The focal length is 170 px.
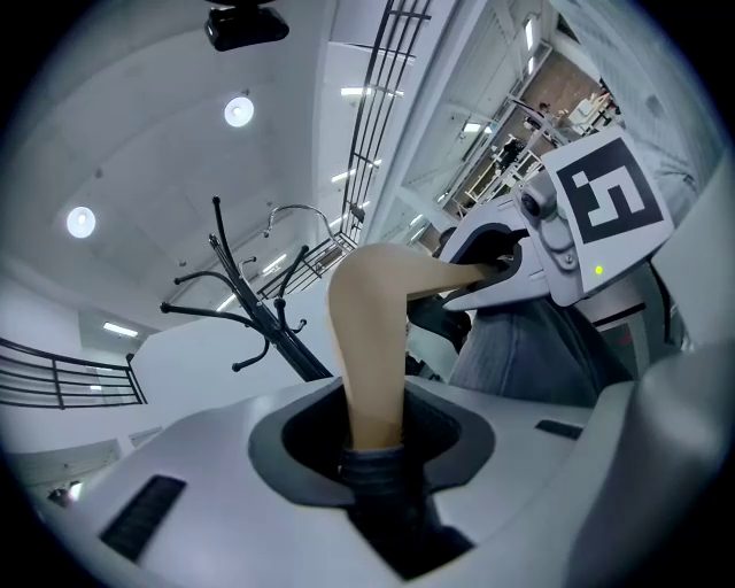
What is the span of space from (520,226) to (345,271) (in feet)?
0.466

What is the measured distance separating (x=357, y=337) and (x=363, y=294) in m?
0.024

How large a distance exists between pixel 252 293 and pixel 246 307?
0.126 ft

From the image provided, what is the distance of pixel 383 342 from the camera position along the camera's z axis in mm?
93

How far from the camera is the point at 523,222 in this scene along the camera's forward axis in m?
0.106

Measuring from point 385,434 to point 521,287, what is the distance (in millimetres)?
136

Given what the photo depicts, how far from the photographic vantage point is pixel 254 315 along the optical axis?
1.245ft

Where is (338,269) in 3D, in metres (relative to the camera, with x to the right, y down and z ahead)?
(-0.017, -0.014, 0.098)

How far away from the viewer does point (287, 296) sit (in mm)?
2637

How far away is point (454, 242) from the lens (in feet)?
0.528

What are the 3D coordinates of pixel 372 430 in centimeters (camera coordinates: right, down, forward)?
(0.2, 7.3, 7.9)

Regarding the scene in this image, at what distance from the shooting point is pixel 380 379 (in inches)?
3.37

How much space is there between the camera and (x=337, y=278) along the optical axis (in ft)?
0.319

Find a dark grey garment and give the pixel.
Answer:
[521,356]

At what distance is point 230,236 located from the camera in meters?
4.129
